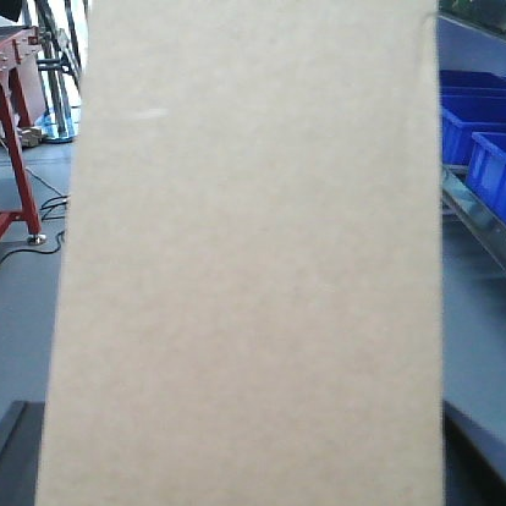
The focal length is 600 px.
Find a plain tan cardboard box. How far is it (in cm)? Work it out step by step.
Pixel: (248, 306)
Edge pixels: (59, 293), (440, 293)
Apparent span = 440 − 59 = 381 px
Actual span ≈ 4.8 cm
Depth = focal length × actual span ÷ apparent span = 600 × 4.8 ÷ 381 = 7.6 cm
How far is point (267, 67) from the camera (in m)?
0.080
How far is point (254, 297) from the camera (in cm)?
7.6
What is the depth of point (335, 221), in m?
0.078
